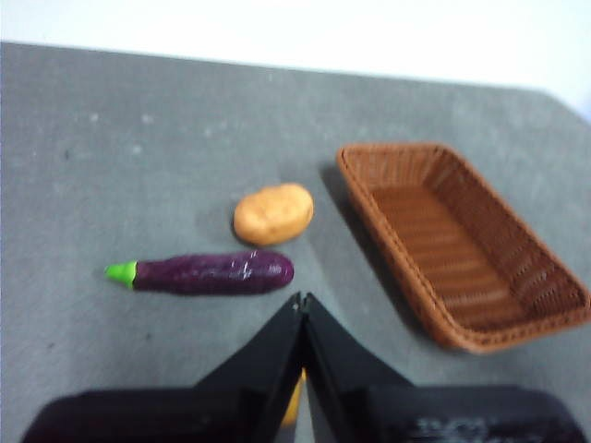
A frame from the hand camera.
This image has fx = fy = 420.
Q: Were the photo reflected across its horizontal midline, where would the wicker basket at (485, 286) end up, right or left?
A: right
Q: Which thirds line would the wicker basket at (485, 286) have to cross the centre of the frame to reach: left or right?
A: left
Q: In the camera's view, which way, right or left, should the eggplant be pushed to move it toward the gripper?
A: right
